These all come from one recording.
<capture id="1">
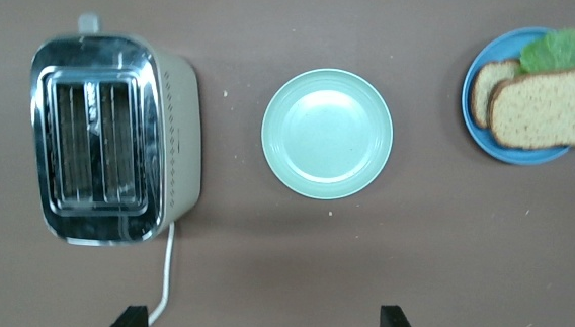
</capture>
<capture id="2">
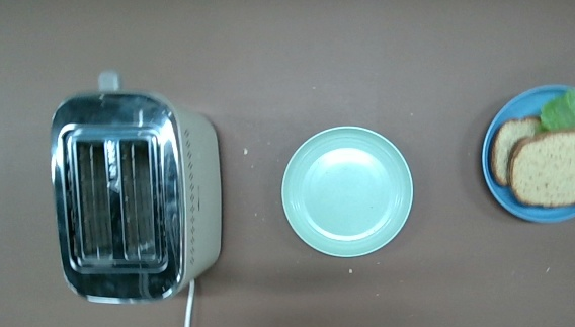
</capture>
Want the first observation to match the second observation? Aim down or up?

up

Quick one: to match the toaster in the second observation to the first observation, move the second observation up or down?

up

